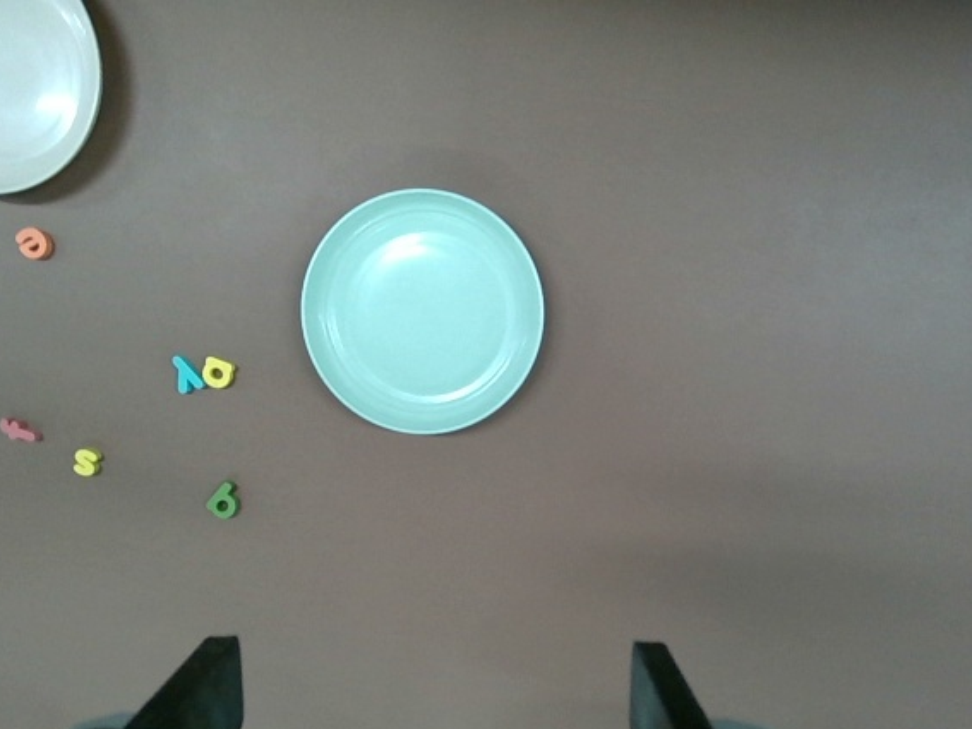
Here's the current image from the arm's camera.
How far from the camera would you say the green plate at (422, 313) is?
approximately 56.1cm
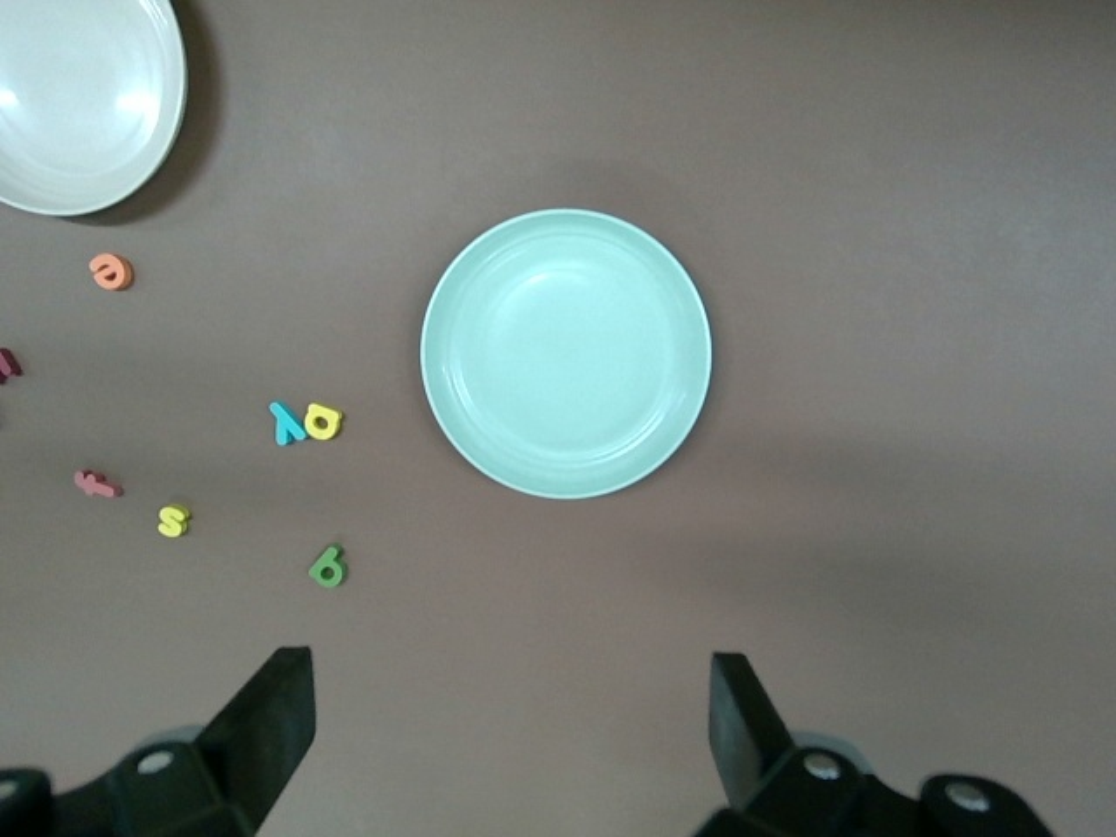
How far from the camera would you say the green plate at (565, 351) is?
approximately 48.1cm
